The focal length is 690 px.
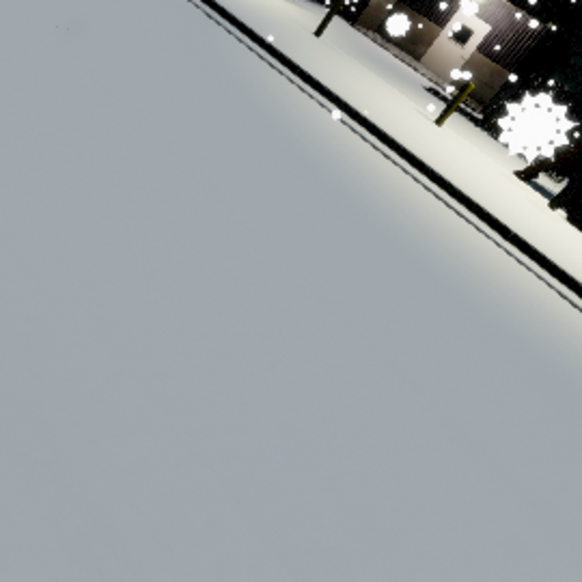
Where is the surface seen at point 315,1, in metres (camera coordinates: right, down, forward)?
(0.93, -11.68, 27.44)

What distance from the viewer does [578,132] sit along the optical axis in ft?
81.4

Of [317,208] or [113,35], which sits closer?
[317,208]

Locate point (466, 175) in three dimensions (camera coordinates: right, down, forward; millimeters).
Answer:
(3248, -2308, 14244)

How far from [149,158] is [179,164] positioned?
42 cm

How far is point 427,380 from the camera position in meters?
6.73

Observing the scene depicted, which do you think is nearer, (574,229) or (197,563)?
(197,563)

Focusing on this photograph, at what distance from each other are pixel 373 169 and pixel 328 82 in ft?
10.3

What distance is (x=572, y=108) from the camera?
24.8m

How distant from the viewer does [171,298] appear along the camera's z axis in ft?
16.8

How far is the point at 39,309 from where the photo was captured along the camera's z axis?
410 cm

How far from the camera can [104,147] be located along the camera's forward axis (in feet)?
21.0

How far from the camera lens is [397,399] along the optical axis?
6.09 meters

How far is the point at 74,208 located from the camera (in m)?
5.22

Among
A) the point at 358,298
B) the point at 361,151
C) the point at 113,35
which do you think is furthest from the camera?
the point at 361,151

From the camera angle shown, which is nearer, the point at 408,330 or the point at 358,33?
the point at 408,330

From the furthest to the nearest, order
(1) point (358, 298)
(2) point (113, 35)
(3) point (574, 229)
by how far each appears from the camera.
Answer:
(3) point (574, 229) > (2) point (113, 35) > (1) point (358, 298)

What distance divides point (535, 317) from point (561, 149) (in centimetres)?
1667

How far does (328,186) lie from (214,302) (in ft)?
14.9

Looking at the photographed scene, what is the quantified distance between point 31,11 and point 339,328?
5.67m

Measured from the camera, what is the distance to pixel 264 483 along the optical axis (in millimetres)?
4283

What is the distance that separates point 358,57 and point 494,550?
18003mm

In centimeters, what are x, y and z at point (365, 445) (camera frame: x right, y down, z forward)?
(47, 106, 528)
